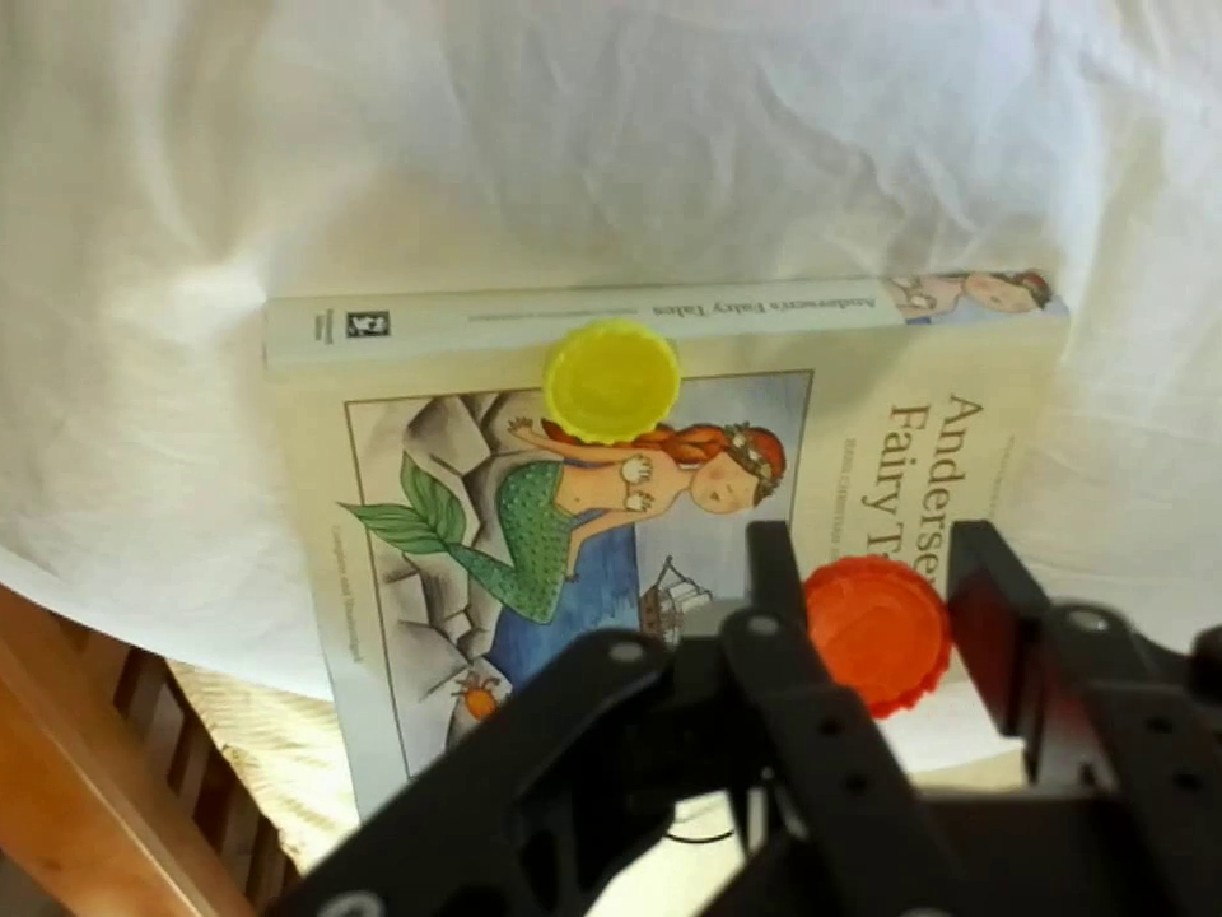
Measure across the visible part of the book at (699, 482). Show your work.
Real span: about 19.8 cm
Endpoints: (309, 558), (1032, 418)
Span in pixels = sqrt((1032 - 309)^2 + (558 - 418)^2) = 736 px
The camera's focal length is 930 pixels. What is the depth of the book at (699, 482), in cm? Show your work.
Distance = focal length * real span / span in pixels = 930 * 19.8 / 736 = 25.0 cm
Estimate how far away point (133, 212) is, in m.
0.18
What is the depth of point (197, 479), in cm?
23.4
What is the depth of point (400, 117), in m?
0.18
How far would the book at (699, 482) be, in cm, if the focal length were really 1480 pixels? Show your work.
Distance = focal length * real span / span in pixels = 1480 * 19.8 / 736 = 39.8 cm
